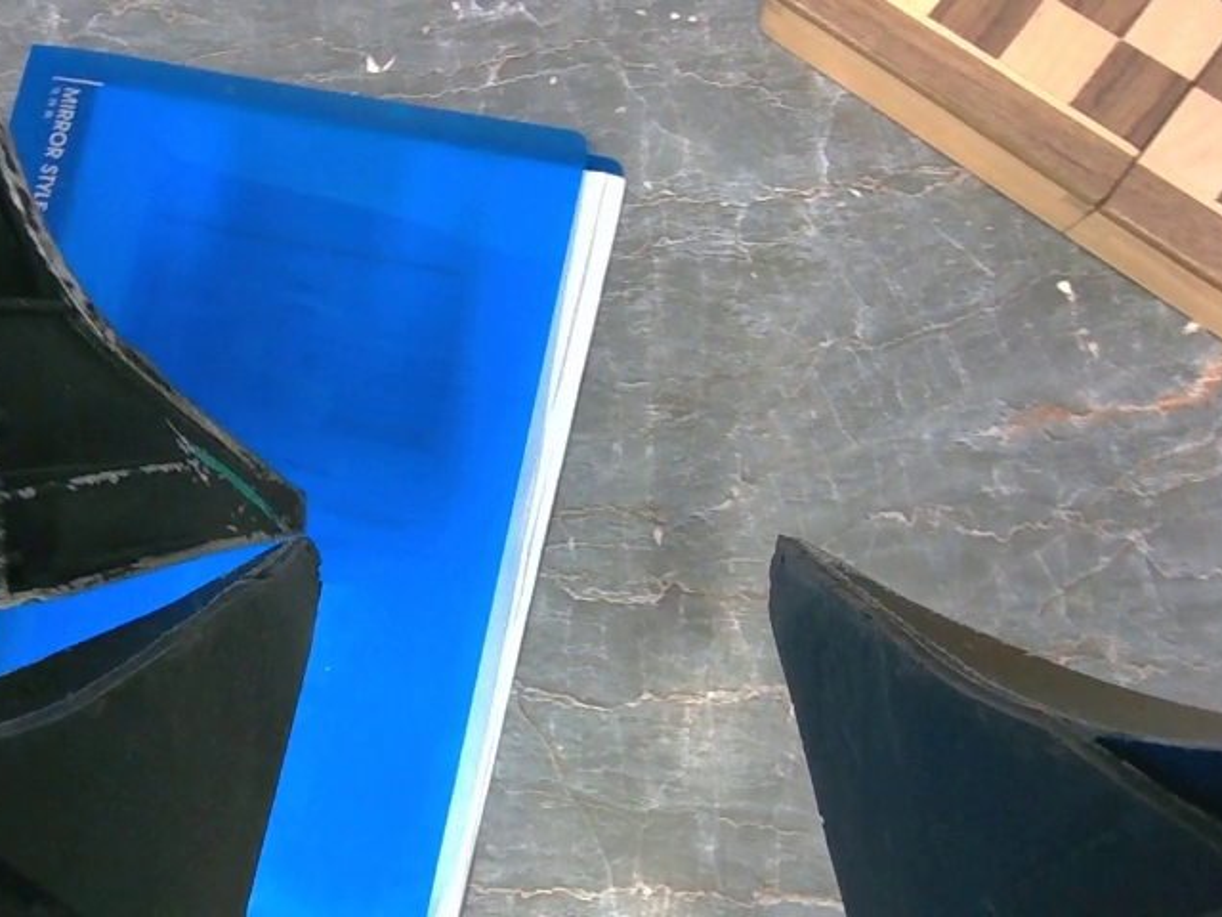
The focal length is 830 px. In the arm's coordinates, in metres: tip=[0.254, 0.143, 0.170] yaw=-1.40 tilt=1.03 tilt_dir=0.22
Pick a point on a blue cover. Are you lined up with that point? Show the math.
Blue cover: pixel (312, 237)
Spot straight below the gripper: (582, 568)
Offset right in the picture ≈ -0.105 m
Offset up in the picture ≈ 0.130 m
Picture right, in the arm's axes = (cos(yaw), sin(yaw)) = (cos(-1.40), sin(-1.40)) = (0.170, -0.985)
Picture up, in the arm's axes = (-sin(yaw), cos(yaw)) = (0.985, 0.170)
Move = offset right * picture right + offset up * picture up = -0.105 * (0.170, -0.985) + 0.130 * (0.985, 0.170) = (0.110, 0.126) m
Goal = tip + move = (0.254, 0.143) + (0.110, 0.126) = (0.364, 0.269) m
Distance to move = sqrt(0.110^2 + 0.126^2) = 0.167 m
Lined up (within 0.02 m)? 0.167 >= 0.02, so no
